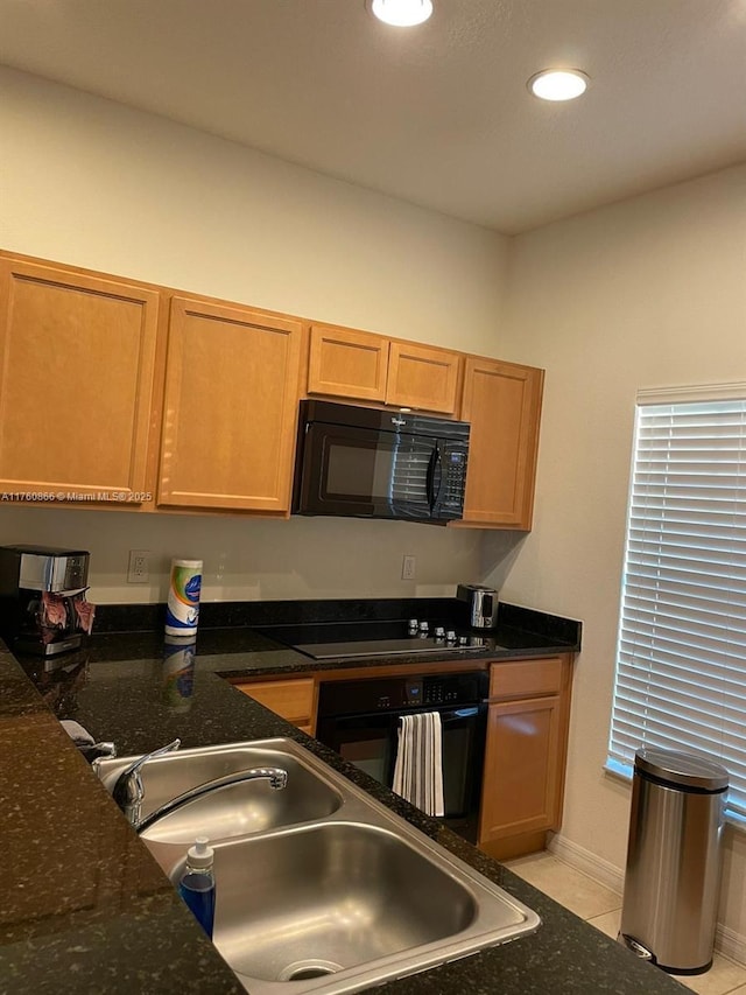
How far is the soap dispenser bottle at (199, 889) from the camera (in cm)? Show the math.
Edges: (206, 840), (206, 934)
True size ~ 12.1 cm
Apparent size = 934 - 840 = 94 px
Focal length ~ 750 px
Distance = focal length * true size / apparent size = 750 * 12.1 / 94 = 96.5 cm
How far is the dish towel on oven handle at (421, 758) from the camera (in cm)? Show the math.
Edges: (427, 712), (431, 817)
True size ~ 39.2 cm
Apparent size = sqrt((431 - 427)**2 + (817 - 712)**2) = 105 px
Distance = focal length * true size / apparent size = 750 * 39.2 / 105 = 280.0 cm
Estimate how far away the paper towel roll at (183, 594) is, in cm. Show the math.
Edges: (187, 559), (180, 638)
True size ~ 29.2 cm
Apparent size = sqrt((187 - 180)**2 + (638 - 559)**2) = 79 px
Distance = focal length * true size / apparent size = 750 * 29.2 / 79 = 277.2 cm
